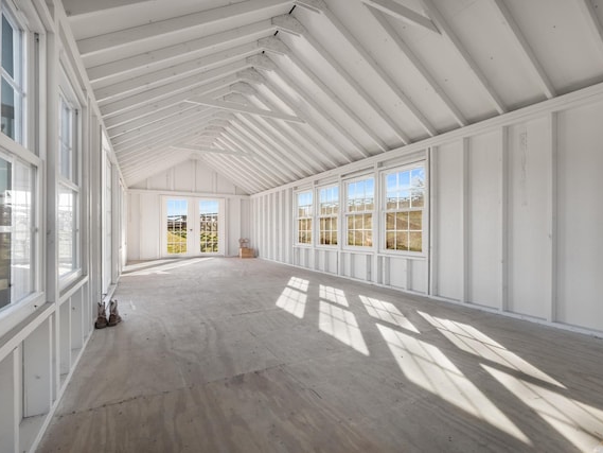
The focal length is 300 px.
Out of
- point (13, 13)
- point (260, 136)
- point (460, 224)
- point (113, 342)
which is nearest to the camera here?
point (13, 13)

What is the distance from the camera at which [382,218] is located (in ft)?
21.3

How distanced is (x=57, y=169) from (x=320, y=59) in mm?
4146

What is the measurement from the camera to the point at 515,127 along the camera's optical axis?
13.7 feet

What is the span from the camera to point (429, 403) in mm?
2104

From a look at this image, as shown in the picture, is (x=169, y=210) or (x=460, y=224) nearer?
(x=460, y=224)

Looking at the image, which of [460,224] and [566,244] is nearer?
[566,244]

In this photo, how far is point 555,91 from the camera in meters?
3.70

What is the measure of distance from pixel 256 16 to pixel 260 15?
5 cm

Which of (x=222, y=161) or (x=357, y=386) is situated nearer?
(x=357, y=386)

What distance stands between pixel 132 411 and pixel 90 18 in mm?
3064

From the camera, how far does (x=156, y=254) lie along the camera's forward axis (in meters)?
12.3

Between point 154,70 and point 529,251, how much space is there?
5.46 metres

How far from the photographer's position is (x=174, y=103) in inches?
195

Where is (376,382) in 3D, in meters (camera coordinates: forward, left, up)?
(2.40, -0.60, -1.24)

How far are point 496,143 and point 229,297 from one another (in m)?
4.96

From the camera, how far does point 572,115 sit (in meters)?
3.62

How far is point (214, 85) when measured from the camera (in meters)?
5.57

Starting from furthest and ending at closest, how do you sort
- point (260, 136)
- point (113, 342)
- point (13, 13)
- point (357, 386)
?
1. point (260, 136)
2. point (113, 342)
3. point (357, 386)
4. point (13, 13)

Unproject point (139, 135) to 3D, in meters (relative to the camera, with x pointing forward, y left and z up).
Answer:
(6.06, 3.17, 1.78)

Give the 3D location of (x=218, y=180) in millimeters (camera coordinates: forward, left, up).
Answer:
(13524, 3626, 2003)

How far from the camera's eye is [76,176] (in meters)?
3.02

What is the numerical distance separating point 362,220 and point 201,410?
18.5 feet
